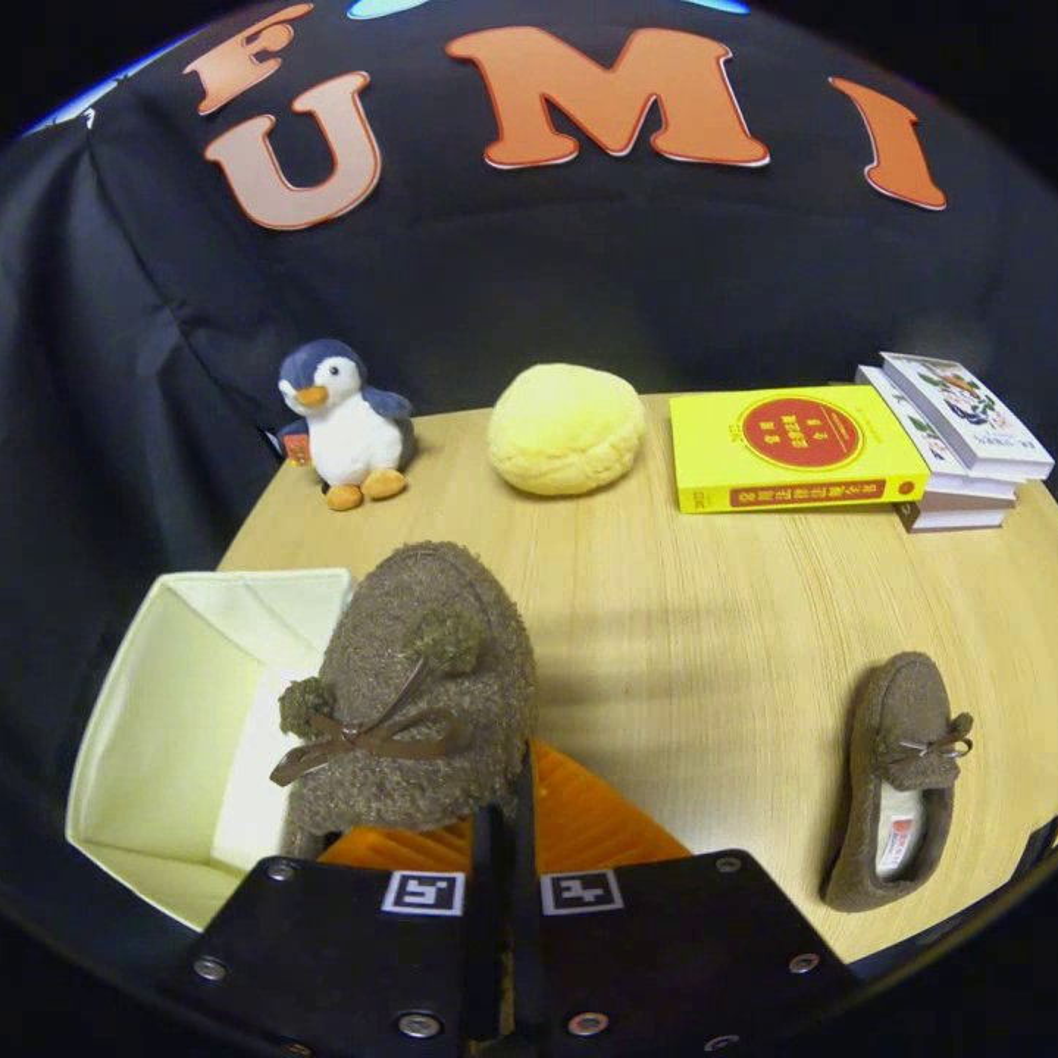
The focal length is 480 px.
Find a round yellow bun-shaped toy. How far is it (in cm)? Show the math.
Position in the image: (567, 413)
Edges: (488, 429), (644, 429)
Apparent size = 644 - 488 = 156 px
Real size ≈ 15.9 cm
Depth = focal length × real size / apparent size = 480 × 15.9 / 156 = 48.9 cm
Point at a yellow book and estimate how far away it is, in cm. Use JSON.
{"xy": [808, 445], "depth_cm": 41.5}
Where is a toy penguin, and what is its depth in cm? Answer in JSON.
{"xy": [357, 416], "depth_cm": 54.1}
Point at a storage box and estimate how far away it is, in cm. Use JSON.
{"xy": [175, 798], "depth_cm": 27.5}
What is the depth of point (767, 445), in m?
0.437
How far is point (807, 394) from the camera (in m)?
0.466
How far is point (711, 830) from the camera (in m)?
0.266
